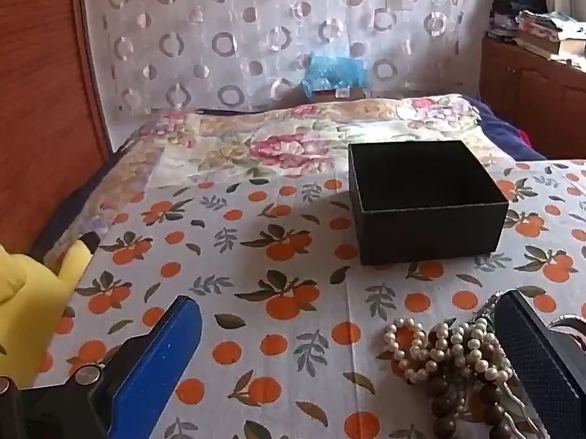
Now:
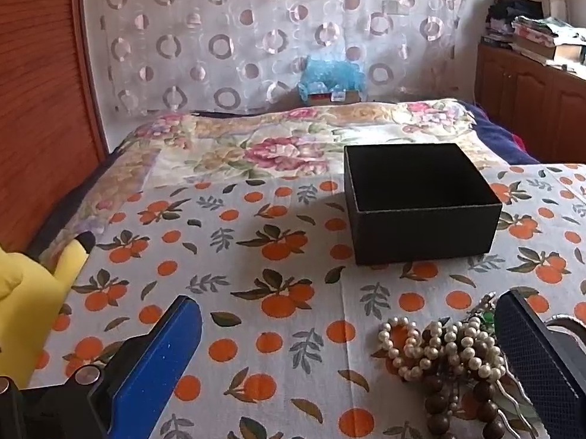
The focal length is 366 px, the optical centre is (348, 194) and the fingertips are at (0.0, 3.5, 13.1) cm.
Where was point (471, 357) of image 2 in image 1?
[478, 359]
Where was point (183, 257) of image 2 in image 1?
[187, 258]
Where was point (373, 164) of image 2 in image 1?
[377, 163]
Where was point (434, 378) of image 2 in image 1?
[440, 380]
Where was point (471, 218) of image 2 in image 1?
[477, 217]
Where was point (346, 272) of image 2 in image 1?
[351, 272]
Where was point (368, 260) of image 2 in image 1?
[373, 260]
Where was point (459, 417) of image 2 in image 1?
[465, 420]
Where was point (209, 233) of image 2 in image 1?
[213, 233]
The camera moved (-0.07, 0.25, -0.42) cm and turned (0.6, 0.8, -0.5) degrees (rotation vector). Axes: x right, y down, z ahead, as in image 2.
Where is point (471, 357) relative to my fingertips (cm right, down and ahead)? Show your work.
Match in image 1: (478, 359)
Lens distortion: too large to triangulate
Depth ≈ 20.1 cm
Right of the camera ≈ 7.6 cm
Down from the camera ≈ 10.1 cm
From the fingertips = (right, down, depth) - fingertips = (7.6, 10.1, 20.1) - (0.0, 3.5, 13.1) = (7.6, 6.6, 7.0) cm
Between the fingers? no
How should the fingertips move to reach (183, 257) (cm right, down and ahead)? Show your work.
Match in image 1: (187, 258)
Lens distortion: too large to triangulate
Depth ≈ 31.5 cm
Right of the camera ≈ -15.4 cm
Down from the camera ≈ 5.9 cm
From the fingertips = (right, down, depth) - fingertips = (-15.4, 5.9, 31.5) - (0.0, 3.5, 13.1) = (-15.4, 2.4, 18.4) cm
Between the fingers? no
